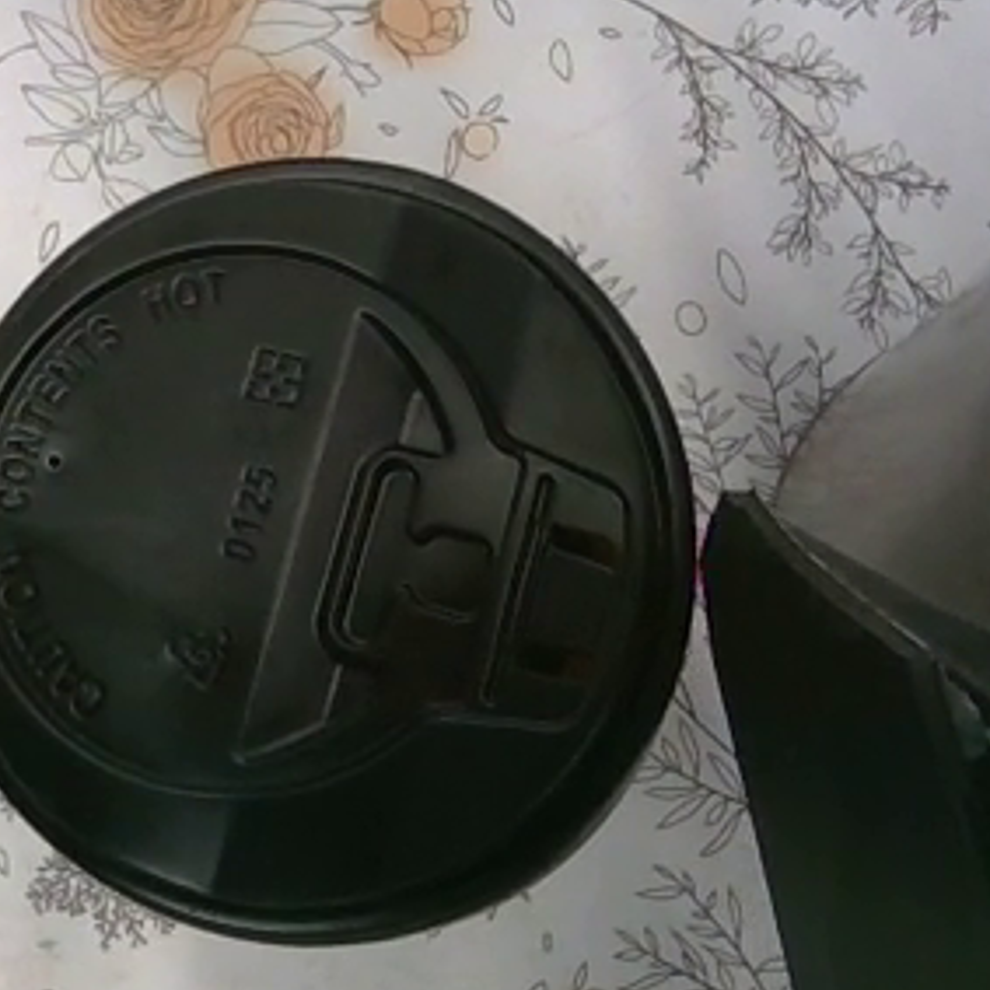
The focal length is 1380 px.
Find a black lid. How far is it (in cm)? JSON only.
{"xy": [316, 505], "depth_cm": 14.8}
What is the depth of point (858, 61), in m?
0.270
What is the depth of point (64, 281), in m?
0.161
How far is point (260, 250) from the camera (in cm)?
15.6
